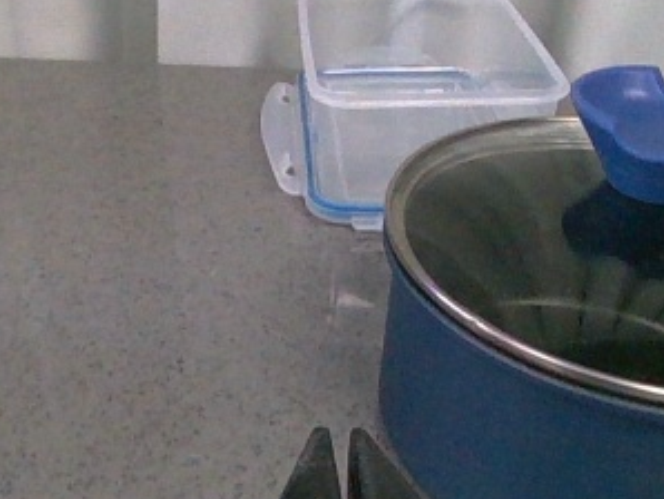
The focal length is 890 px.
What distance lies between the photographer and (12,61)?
2.118 feet

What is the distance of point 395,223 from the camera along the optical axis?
29.5 cm

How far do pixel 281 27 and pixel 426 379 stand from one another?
0.412 meters

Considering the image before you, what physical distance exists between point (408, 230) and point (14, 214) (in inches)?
10.08

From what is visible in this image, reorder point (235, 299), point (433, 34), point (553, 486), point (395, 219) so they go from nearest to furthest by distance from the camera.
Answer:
point (553, 486) → point (395, 219) → point (235, 299) → point (433, 34)

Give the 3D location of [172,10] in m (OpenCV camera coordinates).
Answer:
(-0.114, -0.170, 0.624)

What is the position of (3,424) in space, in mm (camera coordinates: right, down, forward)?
(-125, 67, 327)

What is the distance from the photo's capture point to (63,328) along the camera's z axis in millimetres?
379

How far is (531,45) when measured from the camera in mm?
516

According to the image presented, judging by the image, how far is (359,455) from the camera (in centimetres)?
9.5

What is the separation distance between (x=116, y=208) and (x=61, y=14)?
22.9cm

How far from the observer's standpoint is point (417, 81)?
641 mm

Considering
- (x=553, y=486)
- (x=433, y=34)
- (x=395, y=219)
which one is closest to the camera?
(x=553, y=486)

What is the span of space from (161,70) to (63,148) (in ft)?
0.444

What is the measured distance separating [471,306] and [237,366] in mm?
138

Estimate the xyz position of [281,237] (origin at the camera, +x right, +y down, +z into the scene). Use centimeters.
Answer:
(-2.6, -0.6, 45.3)

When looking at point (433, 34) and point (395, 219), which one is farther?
point (433, 34)

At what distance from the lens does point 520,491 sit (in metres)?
0.273

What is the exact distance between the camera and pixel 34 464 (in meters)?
0.311

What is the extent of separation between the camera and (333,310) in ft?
1.318

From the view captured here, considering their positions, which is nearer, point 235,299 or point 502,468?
point 502,468

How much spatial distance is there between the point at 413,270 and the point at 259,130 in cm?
30.3
